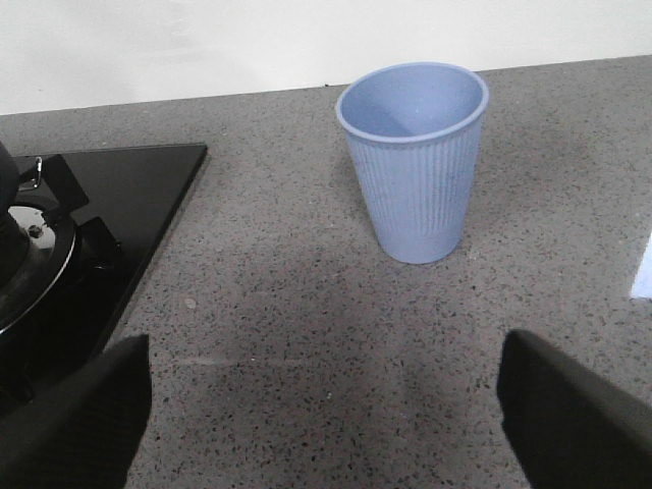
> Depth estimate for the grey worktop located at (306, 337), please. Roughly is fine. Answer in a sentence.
Looking through the camera, the grey worktop located at (306, 337) is about 30 centimetres away.
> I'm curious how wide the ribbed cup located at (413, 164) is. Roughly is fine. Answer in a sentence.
The real width of the ribbed cup located at (413, 164) is roughly 7 centimetres.
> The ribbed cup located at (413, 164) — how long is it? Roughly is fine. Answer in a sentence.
At its longest, the ribbed cup located at (413, 164) measures roughly 12 centimetres.
